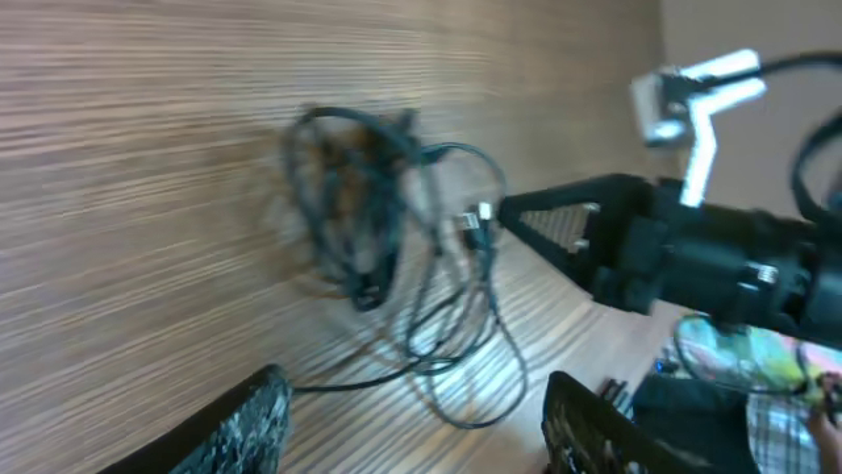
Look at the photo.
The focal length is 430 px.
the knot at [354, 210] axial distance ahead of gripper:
166 mm
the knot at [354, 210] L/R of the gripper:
Left
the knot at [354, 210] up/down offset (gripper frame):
25 mm down
